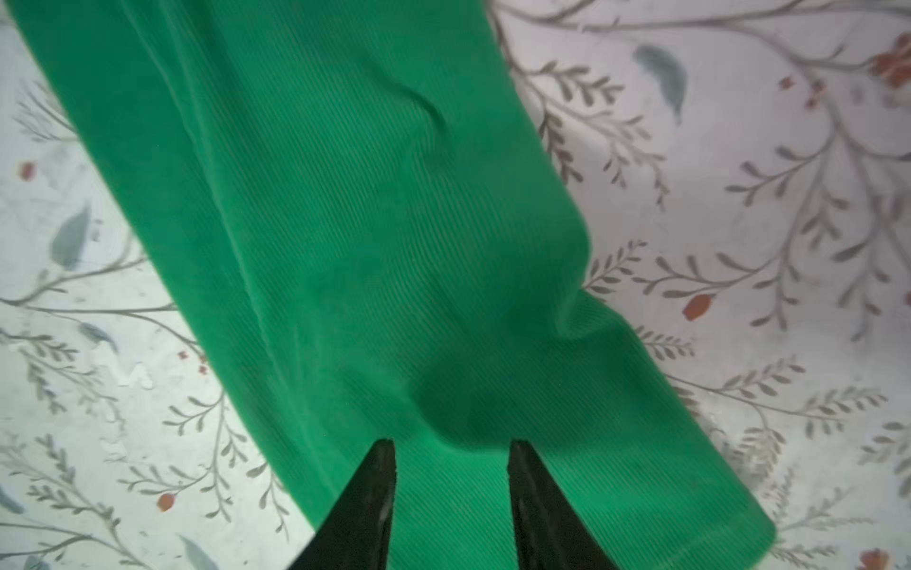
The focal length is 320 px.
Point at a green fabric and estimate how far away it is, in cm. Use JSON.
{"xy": [324, 165], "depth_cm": 10.8}
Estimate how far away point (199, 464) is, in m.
0.148
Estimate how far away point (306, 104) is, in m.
0.105
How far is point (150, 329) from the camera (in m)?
0.139
